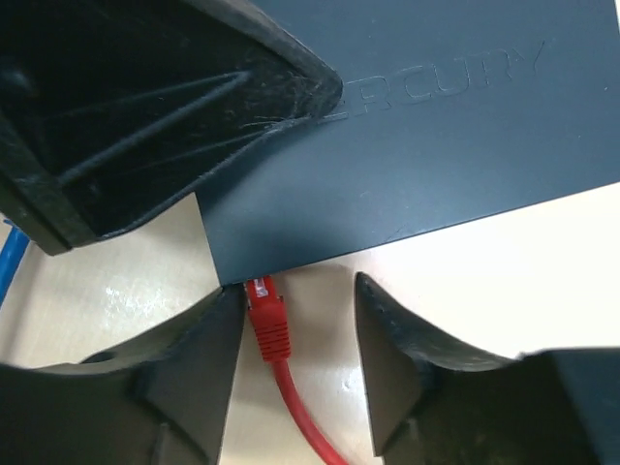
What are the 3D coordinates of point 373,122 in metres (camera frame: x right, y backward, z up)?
(0.021, -0.128, 0.038)

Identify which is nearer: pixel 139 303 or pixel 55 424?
pixel 55 424

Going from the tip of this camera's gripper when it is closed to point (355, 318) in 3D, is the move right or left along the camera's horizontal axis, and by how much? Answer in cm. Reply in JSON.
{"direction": "right", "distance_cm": 2.2}

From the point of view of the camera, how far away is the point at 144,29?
0.070 metres

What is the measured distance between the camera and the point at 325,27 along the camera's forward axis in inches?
4.92

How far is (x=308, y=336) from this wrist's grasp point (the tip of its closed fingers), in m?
0.024

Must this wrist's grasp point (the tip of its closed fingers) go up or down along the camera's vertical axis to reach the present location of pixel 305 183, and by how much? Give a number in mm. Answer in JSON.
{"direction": "up", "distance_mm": 36}

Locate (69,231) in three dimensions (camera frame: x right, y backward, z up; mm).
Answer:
(-52, -82, 1)

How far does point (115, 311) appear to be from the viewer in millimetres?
149

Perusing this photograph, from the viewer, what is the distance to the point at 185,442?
8.0cm

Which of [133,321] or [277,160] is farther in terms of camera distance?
[133,321]

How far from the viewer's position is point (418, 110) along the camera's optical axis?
0.129m

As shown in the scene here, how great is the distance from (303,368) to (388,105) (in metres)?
0.107

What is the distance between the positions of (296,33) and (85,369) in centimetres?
11.3

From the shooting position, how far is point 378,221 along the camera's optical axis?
13.1 cm

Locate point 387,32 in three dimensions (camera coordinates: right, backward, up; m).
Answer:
(0.025, -0.126, 0.067)

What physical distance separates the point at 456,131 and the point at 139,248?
12.5 centimetres

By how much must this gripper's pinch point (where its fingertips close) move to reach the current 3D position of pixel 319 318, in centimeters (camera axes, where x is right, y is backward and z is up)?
(0.8, -0.8, -1.5)

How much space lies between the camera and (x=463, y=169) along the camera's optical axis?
0.132 metres

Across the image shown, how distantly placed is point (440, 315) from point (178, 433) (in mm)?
118

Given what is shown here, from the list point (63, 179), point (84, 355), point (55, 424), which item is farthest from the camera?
point (84, 355)

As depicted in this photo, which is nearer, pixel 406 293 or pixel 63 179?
pixel 63 179

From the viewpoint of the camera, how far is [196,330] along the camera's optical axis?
91mm

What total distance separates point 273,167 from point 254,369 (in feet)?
0.272

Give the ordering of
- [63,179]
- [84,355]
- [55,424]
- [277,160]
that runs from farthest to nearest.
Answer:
[84,355] > [277,160] > [63,179] > [55,424]

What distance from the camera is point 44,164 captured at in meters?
0.066

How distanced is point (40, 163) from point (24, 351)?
4.65 inches
